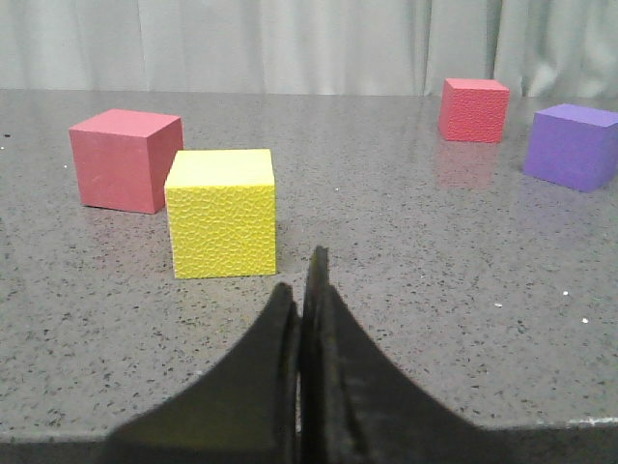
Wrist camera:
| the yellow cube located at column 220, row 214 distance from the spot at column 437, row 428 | 218 mm. |
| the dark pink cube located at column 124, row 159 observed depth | 343 mm. |
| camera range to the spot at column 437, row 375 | 216 mm. |
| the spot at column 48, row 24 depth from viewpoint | 716 mm. |
